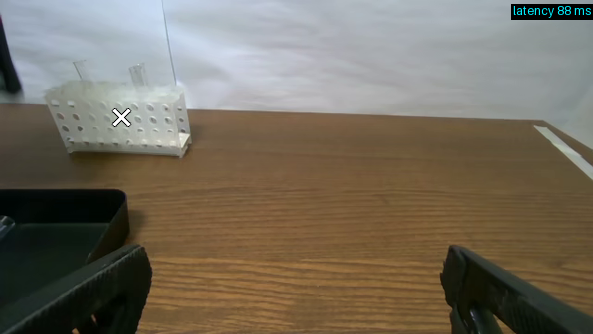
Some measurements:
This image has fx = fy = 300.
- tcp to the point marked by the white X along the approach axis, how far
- The gripper's remaining advance to be level with the point marked by the white X is 0.336 metres.
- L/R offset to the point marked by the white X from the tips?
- Seen from the wrist camera, the point marked by the white X is offset from the fingertips by 0.253 metres to the left.
